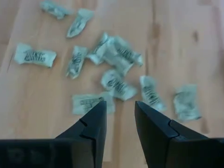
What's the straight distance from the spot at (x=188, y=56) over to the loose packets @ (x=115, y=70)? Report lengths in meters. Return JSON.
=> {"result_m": 0.120}
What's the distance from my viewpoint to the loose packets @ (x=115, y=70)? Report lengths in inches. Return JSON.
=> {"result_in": 8.9}
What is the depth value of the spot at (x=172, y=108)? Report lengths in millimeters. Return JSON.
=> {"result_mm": 218}
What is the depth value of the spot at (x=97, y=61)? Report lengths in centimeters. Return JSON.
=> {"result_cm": 22.4}
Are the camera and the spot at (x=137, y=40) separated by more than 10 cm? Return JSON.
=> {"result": true}
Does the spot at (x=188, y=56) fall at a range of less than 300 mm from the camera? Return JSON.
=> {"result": true}
